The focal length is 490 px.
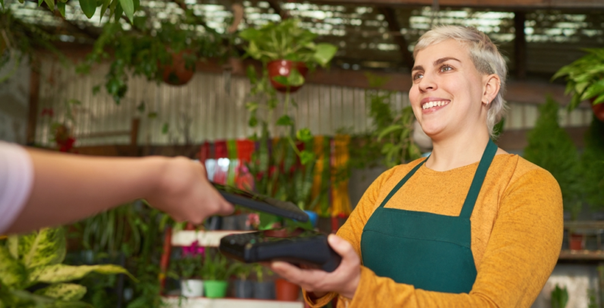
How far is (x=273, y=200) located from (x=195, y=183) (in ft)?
0.68

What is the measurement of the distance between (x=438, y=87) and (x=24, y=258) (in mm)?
1779

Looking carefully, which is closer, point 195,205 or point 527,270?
point 195,205

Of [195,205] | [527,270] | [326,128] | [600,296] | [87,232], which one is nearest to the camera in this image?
[195,205]

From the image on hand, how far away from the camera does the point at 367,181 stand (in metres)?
6.35

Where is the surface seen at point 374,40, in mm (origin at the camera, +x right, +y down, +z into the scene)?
(892, -1386, 6004)

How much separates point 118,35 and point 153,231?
186 cm

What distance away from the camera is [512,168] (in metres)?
1.22

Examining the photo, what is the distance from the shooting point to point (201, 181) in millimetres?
697

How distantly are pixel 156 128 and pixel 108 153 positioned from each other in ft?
2.65

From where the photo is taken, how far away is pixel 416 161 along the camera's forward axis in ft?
5.17

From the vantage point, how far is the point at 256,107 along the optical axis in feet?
12.1

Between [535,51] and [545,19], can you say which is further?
[535,51]

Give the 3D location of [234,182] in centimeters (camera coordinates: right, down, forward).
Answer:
(-68, 29, 495)

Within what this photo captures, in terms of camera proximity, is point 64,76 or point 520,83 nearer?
point 520,83

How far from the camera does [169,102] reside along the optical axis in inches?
294

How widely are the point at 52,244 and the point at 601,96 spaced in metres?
2.56

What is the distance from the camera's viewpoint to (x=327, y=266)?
0.84m

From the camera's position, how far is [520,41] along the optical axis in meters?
5.16

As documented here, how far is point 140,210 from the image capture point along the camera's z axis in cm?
510

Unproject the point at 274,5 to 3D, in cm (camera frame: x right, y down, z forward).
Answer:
(-26, -140, 461)

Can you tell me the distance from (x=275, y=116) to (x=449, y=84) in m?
5.61

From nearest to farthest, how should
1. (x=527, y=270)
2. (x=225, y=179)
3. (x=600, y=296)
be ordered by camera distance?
(x=527, y=270), (x=600, y=296), (x=225, y=179)
